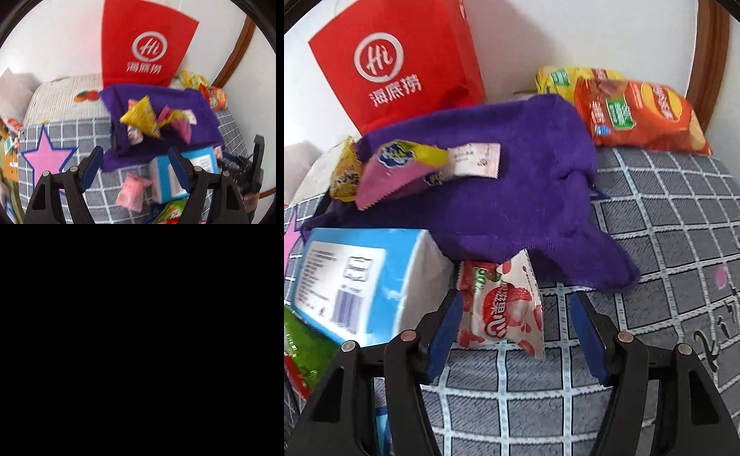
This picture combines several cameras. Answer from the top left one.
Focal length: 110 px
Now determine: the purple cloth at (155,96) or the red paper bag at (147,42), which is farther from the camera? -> the purple cloth
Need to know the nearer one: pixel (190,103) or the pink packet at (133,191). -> the pink packet at (133,191)
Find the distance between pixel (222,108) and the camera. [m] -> 0.365 meters
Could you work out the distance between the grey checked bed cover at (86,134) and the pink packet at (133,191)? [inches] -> 6.3 inches
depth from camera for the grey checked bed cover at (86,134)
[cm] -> 22.6 centimeters
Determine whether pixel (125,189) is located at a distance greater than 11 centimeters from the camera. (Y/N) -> Y
